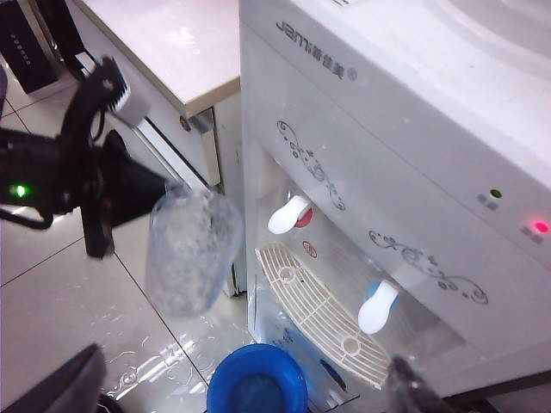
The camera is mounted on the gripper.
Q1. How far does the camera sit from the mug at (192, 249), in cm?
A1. 31.1 cm

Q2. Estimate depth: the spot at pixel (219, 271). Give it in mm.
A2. 329 mm

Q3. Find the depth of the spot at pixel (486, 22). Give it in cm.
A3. 20.5 cm

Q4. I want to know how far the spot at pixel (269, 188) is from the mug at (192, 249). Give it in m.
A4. 0.131 m

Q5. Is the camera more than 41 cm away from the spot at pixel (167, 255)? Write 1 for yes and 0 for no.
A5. 0

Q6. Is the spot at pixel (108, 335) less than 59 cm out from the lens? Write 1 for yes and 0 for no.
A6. 0

